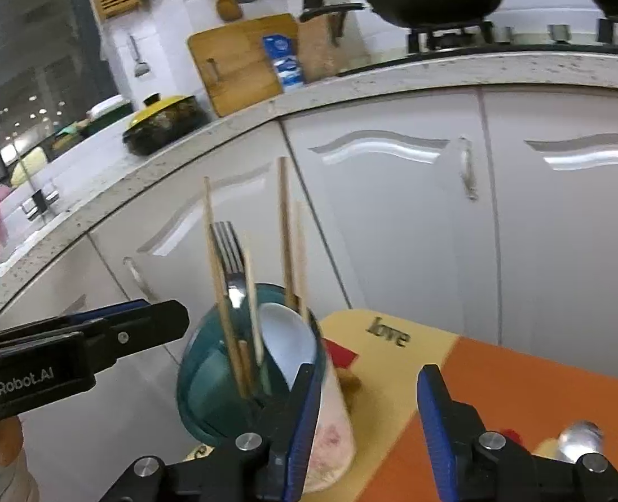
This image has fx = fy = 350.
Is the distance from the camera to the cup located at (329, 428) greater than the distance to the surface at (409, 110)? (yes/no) no
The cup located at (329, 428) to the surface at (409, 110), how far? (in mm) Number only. 492
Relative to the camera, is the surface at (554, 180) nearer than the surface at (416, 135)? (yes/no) yes
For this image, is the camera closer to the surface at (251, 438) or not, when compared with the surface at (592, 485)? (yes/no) no
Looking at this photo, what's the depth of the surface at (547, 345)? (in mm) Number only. 566
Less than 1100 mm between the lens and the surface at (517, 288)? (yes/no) yes
